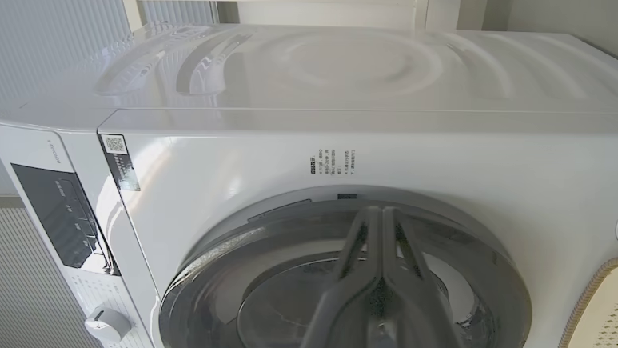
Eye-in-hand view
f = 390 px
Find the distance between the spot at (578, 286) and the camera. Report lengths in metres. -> 0.462 metres
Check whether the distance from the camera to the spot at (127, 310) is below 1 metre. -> Yep
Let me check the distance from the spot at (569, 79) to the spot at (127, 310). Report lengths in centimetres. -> 64.7 centimetres
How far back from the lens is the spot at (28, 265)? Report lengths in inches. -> 65.0 inches
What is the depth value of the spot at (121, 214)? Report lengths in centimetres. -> 45.5 centimetres
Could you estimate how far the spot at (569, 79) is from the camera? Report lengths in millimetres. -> 446 millimetres
